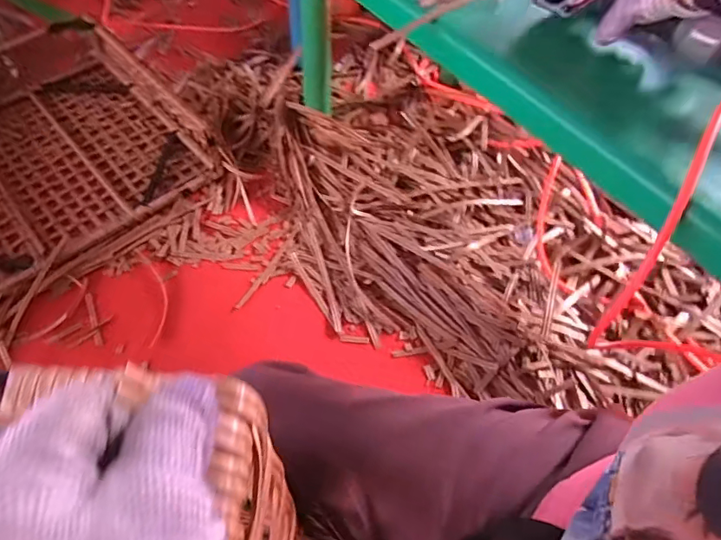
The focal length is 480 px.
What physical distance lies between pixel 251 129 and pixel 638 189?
2.961 ft

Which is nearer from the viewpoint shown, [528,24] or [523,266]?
[528,24]

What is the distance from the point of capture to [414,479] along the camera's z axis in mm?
344

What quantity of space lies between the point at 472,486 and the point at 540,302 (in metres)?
0.62

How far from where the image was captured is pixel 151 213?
1044 millimetres

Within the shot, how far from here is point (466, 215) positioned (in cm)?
106.1

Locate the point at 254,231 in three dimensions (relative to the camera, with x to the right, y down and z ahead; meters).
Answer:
(-0.234, -0.081, 1.052)

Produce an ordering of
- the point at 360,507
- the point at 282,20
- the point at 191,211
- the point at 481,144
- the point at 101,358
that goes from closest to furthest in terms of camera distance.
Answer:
the point at 360,507 → the point at 101,358 → the point at 191,211 → the point at 481,144 → the point at 282,20

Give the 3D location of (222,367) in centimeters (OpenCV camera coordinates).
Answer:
(-25.6, 18.1, 86.0)

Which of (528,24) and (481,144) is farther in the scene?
(481,144)

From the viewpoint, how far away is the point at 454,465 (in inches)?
13.81

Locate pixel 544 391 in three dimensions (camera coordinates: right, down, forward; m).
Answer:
(0.297, 0.202, 0.802)

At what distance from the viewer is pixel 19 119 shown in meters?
1.24

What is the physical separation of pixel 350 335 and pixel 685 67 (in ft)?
1.97

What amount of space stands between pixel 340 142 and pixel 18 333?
780mm

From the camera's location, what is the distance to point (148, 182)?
3.674 feet

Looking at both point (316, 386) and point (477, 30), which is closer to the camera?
point (316, 386)

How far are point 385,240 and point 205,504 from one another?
900 mm

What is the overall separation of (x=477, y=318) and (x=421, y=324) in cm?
10.1

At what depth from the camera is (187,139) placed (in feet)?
3.89

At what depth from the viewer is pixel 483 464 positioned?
352 millimetres

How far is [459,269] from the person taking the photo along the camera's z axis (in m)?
0.95

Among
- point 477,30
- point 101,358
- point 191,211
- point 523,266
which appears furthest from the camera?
point 191,211
